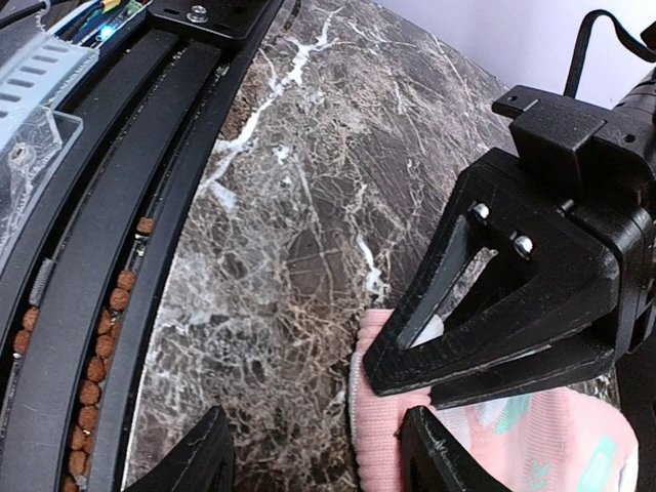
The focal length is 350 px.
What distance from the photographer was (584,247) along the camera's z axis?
2.65 inches

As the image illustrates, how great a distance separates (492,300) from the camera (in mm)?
126

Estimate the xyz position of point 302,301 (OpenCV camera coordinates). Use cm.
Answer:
(-0.6, 2.1, 13.5)

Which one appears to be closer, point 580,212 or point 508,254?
point 580,212

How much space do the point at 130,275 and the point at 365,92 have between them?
196 mm

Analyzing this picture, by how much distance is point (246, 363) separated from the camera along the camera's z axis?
0.115 metres

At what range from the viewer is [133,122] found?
139mm

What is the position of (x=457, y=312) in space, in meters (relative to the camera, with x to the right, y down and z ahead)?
(0.056, 0.026, 0.132)

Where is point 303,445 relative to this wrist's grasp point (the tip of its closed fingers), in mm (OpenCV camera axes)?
(-5, 17, 15)

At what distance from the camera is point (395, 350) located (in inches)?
4.17

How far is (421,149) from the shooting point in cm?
22.7

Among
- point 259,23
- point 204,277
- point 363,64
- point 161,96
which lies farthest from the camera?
point 363,64

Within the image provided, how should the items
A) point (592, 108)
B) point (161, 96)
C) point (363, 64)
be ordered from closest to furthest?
point (592, 108) < point (161, 96) < point (363, 64)

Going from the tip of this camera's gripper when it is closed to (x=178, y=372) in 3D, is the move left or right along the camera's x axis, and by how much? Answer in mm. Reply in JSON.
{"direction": "left", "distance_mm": 46}

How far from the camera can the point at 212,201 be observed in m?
0.139

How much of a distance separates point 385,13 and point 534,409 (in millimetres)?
425

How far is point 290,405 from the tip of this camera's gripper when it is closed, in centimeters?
2.3

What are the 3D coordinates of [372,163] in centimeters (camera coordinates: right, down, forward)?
(3.1, -4.7, 19.5)

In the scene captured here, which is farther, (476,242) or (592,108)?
(476,242)

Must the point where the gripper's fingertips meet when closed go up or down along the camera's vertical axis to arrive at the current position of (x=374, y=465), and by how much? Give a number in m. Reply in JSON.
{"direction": "down", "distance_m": 0.019}

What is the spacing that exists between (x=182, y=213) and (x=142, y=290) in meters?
0.035

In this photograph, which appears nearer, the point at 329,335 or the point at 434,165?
the point at 329,335

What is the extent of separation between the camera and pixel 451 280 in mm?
110

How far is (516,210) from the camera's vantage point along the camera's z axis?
9.0 cm

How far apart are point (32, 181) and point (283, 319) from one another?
4.46 inches

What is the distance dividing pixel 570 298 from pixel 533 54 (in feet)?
1.809
